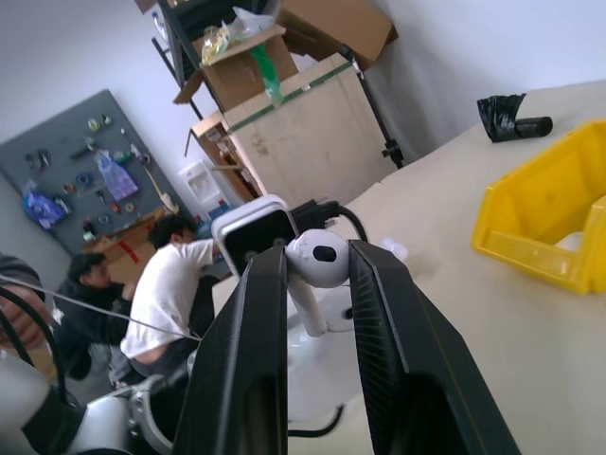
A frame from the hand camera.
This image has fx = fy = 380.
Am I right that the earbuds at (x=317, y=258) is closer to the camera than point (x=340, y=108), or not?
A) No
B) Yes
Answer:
B) Yes
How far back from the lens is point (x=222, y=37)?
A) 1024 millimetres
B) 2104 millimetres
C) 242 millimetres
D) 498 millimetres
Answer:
A) 1024 millimetres
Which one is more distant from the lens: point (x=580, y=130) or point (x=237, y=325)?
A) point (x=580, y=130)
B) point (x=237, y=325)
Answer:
A) point (x=580, y=130)
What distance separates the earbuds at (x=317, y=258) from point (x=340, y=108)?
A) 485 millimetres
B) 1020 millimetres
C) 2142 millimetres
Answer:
B) 1020 millimetres
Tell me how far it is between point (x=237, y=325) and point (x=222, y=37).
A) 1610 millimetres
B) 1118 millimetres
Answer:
B) 1118 millimetres
